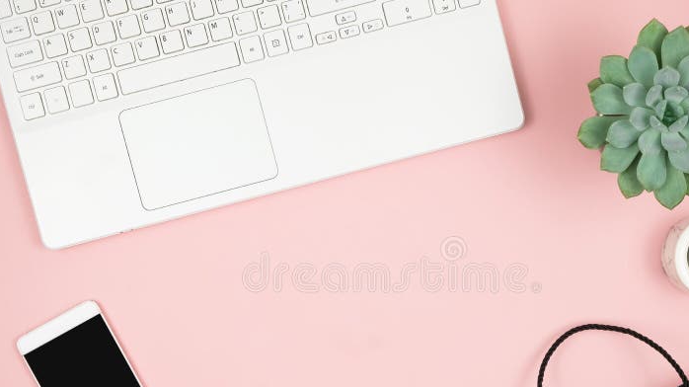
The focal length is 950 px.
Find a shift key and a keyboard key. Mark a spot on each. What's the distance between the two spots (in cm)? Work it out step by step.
Shift key: pixel (37, 77), depth ≈ 70.7 cm
Keyboard key: pixel (178, 68), depth ≈ 70.8 cm
Gap in the image plane ≈ 10.5 cm
Depth gap = 70.8 − 70.7 = 0.1 cm
Distance = √(gap in the image plane² + depth gap²) = √(10.5² + 0.1²) = 10.5 cm
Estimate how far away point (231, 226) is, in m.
0.741
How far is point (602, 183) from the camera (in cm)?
74.0
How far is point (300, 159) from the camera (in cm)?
71.4
